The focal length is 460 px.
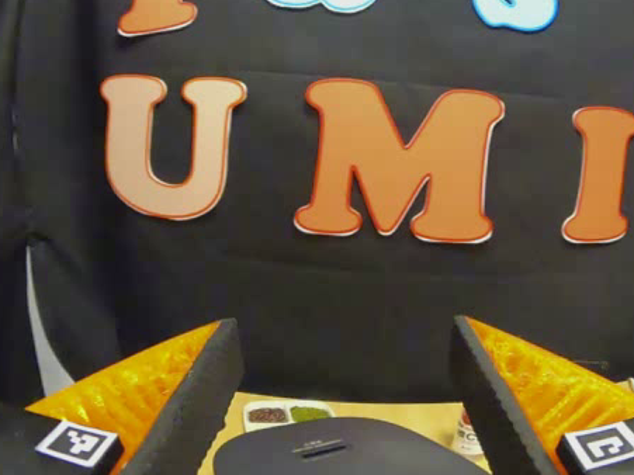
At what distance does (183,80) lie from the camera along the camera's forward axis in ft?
2.574

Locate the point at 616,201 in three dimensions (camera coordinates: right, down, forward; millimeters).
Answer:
(607, -51, 771)

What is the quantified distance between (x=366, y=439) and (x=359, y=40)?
72.3 centimetres

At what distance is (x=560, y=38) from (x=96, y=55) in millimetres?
967

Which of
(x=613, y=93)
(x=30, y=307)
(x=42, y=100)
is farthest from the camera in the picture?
(x=30, y=307)

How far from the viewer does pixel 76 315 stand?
0.978 m

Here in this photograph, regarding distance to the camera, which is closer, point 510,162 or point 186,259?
point 510,162

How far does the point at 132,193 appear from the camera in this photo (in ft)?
2.809

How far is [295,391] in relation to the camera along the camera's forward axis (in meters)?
0.905

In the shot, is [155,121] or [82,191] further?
[82,191]

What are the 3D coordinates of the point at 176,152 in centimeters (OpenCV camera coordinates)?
(-27.1, -17.6, 81.8)

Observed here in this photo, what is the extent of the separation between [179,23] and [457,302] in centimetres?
82.8

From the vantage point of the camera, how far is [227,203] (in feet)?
2.709

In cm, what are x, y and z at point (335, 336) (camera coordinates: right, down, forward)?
(3.4, 22.4, 86.8)

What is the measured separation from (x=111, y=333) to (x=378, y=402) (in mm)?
654

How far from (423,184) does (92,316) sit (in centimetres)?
84.0

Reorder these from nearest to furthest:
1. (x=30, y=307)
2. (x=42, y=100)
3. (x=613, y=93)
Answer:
(x=613, y=93) → (x=42, y=100) → (x=30, y=307)

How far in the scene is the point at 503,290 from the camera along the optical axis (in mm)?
827

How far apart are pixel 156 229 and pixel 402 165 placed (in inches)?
19.54

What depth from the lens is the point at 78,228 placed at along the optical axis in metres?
0.923

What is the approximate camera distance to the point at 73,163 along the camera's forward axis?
0.881 meters

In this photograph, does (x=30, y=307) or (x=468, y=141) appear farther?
(x=30, y=307)

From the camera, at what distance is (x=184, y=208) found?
0.844 metres
